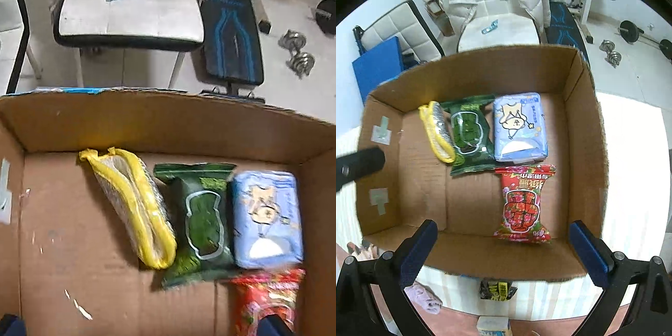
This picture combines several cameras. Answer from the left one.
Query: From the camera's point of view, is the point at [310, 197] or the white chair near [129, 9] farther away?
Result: Of the white chair near [129, 9] and the point at [310, 197], the one with the larger depth is the white chair near [129, 9].
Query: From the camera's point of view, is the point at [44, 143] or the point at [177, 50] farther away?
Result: Of the point at [177, 50] and the point at [44, 143], the one with the larger depth is the point at [177, 50].
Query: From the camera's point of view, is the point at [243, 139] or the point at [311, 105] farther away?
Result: Of the point at [311, 105] and the point at [243, 139], the one with the larger depth is the point at [311, 105].
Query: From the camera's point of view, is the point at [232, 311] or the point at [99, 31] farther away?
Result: Of the point at [99, 31] and the point at [232, 311], the one with the larger depth is the point at [99, 31].
